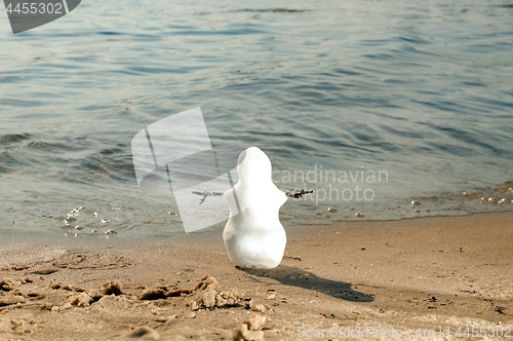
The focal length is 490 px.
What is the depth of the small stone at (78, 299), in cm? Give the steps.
Edge pixels: (67, 301), (92, 298)
Real size ≈ 11.1 cm
Size in pixels = √((92 - 67)² + (301 - 298)²) = 25 px
Distance = focal length · real size / size in pixels = 490 · 11.1 / 25 = 217.6 cm
